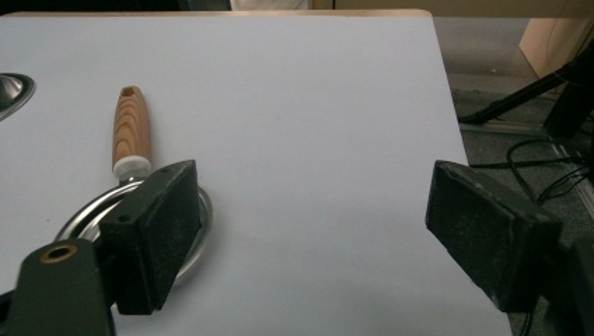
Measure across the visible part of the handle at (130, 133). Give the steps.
Physical span ≈ 2.1 cm
Edges: (114, 133), (149, 133)
Span in the image = 149 - 114 = 35 px
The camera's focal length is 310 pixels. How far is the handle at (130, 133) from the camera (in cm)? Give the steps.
Distance from the camera = focal length · physical span / span in the image = 310 · 2.1 / 35 = 18.6 cm
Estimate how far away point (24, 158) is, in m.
0.215
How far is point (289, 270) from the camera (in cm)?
13.8
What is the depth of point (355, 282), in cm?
13.1
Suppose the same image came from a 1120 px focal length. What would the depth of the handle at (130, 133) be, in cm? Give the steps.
Distance from the camera = focal length · physical span / span in the image = 1120 · 2.1 / 35 = 67.2 cm
